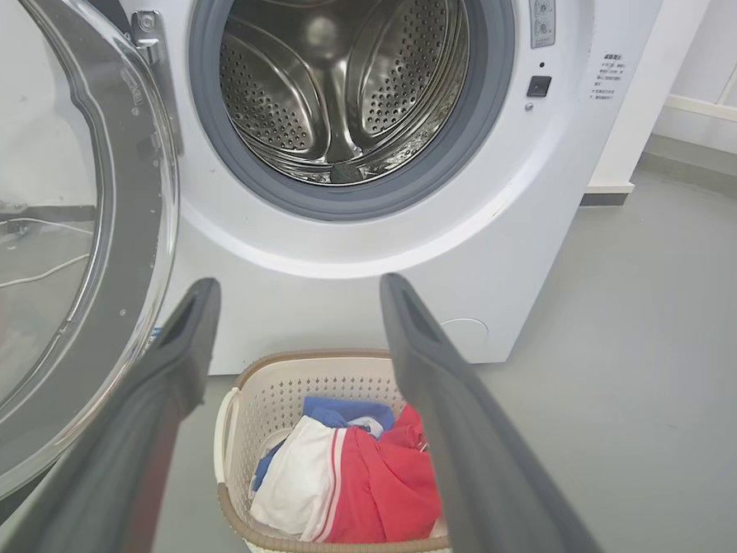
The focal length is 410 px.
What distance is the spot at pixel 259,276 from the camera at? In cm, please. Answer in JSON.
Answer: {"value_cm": 53.4}
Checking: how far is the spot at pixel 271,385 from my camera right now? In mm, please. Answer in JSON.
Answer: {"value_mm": 558}
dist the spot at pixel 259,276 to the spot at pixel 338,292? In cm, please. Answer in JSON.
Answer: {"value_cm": 11.3}
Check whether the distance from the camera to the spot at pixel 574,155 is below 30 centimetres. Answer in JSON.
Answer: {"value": false}
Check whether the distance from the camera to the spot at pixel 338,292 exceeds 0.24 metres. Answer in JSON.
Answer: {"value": true}
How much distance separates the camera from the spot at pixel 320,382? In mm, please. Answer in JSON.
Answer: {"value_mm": 583}
